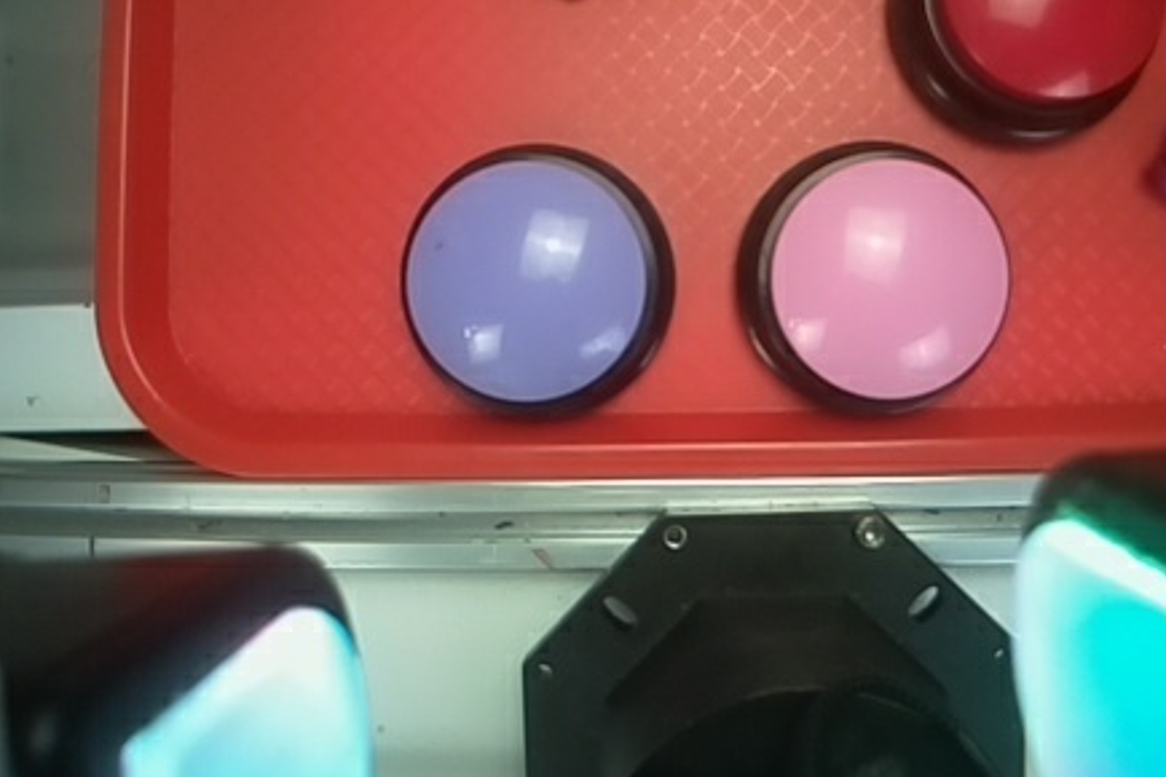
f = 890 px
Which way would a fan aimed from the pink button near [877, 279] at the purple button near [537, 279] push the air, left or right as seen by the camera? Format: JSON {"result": "left"}
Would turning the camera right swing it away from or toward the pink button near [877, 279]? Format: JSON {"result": "toward"}
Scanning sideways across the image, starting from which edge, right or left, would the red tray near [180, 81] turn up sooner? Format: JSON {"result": "left"}
